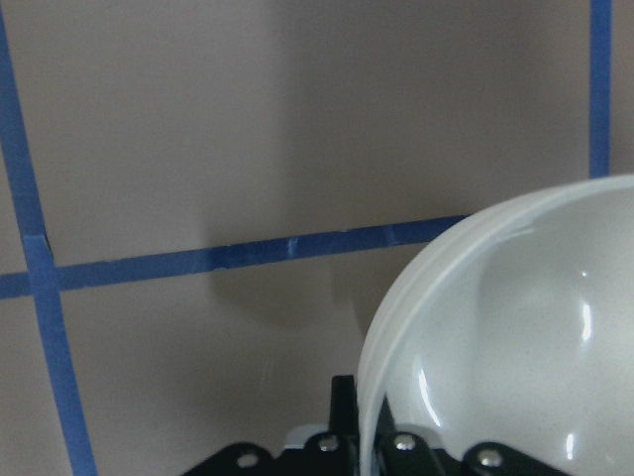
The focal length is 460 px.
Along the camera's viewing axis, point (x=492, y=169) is 0.200 m out.
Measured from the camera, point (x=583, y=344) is 0.183 m away.
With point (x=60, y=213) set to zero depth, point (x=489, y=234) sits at -0.024 m.
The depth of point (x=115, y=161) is 0.180 m.
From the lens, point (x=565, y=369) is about 0.183 m away.
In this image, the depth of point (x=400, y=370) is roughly 0.178 m.
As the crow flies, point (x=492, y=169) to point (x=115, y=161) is 0.157 m.
